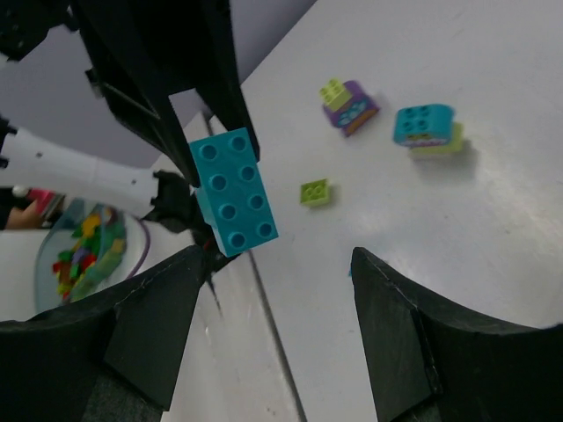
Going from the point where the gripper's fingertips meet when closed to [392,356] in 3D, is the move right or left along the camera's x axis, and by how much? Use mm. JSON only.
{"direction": "right", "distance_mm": 32}

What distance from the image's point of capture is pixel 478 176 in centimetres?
38.1

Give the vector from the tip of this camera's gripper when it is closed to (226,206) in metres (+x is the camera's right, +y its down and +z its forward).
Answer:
(-0.027, -0.020, 0.031)

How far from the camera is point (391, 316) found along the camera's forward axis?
0.089 metres

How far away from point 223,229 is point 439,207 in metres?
0.303

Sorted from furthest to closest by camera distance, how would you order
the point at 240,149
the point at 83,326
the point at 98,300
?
1. the point at 240,149
2. the point at 98,300
3. the point at 83,326

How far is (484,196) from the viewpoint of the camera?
1.217ft

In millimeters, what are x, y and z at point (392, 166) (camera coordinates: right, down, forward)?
(137, -56, 453)

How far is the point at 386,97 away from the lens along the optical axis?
489 millimetres

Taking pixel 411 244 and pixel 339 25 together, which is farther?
pixel 339 25

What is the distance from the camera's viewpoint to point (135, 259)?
32.55 inches

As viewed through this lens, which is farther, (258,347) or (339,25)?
(339,25)

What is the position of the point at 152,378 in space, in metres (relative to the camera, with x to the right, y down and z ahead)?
(-0.038, 0.047, 0.095)

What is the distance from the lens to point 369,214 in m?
0.456

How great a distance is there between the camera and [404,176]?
0.438 metres

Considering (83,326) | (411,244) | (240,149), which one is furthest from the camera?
(411,244)

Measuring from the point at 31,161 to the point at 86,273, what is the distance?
0.519m

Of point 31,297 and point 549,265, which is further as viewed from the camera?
point 31,297

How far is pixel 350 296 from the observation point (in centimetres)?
44.0

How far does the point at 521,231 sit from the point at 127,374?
37.4 cm

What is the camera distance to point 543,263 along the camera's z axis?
322mm

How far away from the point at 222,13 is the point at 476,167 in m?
0.325

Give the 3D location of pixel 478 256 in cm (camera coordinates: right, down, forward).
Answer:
(19.9, 4.9, 35.9)

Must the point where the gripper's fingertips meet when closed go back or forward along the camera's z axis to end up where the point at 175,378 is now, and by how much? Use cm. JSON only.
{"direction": "back", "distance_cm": 3.5}

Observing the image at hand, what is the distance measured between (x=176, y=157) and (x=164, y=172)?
40.2cm

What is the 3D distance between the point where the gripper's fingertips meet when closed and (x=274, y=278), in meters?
0.391

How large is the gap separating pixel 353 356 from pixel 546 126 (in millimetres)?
329
